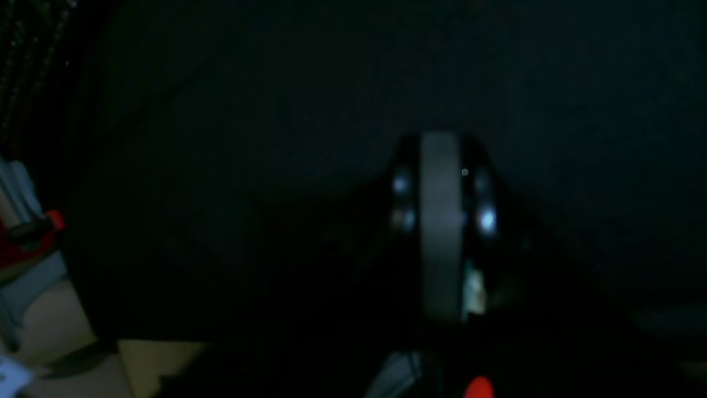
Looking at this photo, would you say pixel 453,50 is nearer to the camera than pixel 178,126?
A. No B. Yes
B.
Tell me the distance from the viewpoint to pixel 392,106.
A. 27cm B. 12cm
A.
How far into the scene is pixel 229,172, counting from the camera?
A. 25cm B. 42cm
B.
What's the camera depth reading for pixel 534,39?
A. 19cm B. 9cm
A.
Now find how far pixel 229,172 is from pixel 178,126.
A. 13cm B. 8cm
B.
